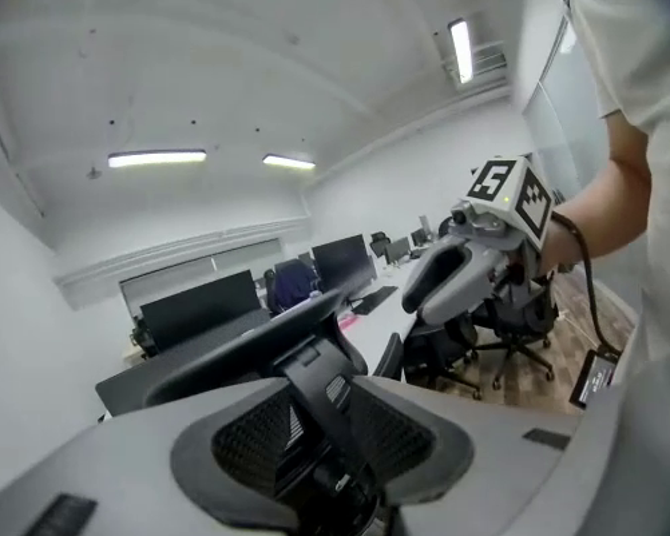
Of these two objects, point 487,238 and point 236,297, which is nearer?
point 487,238

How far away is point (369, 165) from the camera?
166.93 inches

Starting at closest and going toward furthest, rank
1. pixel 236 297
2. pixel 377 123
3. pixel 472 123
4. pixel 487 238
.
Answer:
pixel 487 238 < pixel 236 297 < pixel 472 123 < pixel 377 123

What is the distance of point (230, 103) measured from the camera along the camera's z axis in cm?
219.2

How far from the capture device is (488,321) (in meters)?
1.17

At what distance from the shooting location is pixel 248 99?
7.433ft

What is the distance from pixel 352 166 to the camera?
4.45m

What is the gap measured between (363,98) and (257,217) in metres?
3.23

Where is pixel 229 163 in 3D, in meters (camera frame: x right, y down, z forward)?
(-2.136, -2.180, 3.577)

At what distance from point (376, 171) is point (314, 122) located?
1657 mm

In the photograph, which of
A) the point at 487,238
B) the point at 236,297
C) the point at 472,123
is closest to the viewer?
the point at 487,238

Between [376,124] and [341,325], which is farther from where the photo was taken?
[376,124]

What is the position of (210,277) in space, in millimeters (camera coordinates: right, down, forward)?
(-2610, 182, 3780)

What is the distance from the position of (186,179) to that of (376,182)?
3.93m

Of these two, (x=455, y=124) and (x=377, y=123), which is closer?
(x=455, y=124)

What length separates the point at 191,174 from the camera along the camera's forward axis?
322.7 centimetres

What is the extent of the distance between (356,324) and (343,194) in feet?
13.86

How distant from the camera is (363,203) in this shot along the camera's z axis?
180.42 inches

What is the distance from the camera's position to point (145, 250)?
233.1 centimetres

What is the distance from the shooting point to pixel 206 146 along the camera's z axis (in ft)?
9.09

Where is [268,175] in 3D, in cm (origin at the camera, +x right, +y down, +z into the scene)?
(-159.7, -226.7, 451.0)

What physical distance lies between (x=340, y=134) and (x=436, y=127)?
2041 millimetres

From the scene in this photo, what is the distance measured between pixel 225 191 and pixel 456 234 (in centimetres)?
455.2
